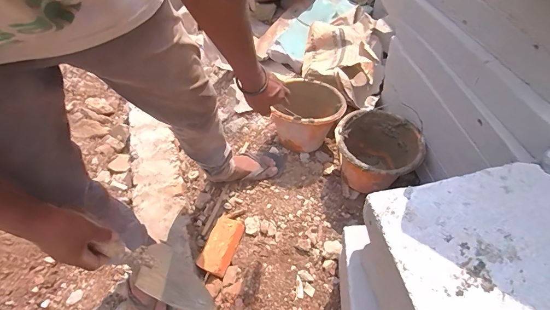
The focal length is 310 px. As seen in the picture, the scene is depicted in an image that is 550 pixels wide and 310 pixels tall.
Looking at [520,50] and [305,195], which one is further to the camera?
[305,195]

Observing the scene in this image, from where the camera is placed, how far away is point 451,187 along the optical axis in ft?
1.52

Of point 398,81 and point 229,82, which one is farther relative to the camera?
point 229,82

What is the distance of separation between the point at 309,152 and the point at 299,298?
1.501ft

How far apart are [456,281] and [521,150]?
0.33 m

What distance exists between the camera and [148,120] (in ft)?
3.87

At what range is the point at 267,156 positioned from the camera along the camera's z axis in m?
1.06

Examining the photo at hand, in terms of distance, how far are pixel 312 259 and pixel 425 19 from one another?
68.3 centimetres

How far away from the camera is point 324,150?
42.24 inches

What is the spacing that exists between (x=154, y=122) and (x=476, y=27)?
1.02 m

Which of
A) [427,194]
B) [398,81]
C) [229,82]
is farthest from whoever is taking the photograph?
[229,82]

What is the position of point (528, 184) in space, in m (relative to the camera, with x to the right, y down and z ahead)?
(0.363, 0.042, 0.450)

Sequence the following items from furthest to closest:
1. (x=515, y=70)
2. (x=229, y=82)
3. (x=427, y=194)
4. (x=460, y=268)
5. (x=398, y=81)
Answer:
1. (x=229, y=82)
2. (x=398, y=81)
3. (x=515, y=70)
4. (x=427, y=194)
5. (x=460, y=268)

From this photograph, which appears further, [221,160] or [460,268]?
[221,160]

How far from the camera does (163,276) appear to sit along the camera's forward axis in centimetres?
53.7

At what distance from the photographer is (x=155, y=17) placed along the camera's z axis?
1.656 ft

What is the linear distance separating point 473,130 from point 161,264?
2.235 ft

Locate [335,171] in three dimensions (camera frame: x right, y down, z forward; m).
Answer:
(0.194, 0.054, 1.011)

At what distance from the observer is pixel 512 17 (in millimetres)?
567

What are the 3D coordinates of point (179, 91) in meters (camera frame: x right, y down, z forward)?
(-0.180, -0.118, 0.589)

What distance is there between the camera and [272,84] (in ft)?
1.92

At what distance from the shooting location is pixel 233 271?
0.88m

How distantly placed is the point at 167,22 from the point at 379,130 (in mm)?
693
